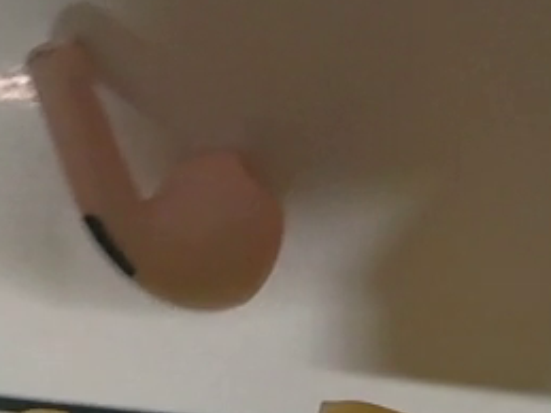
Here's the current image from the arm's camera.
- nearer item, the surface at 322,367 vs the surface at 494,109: surface at 494,109
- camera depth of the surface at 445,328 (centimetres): 9.8
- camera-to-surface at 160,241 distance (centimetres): 8.3
